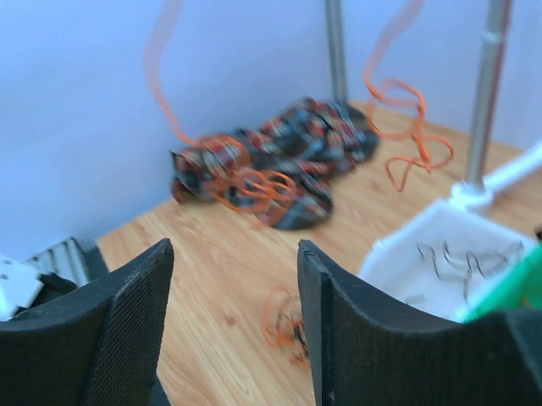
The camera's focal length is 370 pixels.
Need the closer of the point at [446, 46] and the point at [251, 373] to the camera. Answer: The point at [251, 373].
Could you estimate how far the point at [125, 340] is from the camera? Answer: 8.9 cm.
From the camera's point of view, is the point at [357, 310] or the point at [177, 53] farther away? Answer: The point at [177, 53].
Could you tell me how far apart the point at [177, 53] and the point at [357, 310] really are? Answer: 70.9 cm.
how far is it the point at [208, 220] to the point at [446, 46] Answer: 54.8 cm.
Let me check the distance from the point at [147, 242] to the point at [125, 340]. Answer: 61.0 cm.
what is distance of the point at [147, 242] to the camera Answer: 66.6 cm.
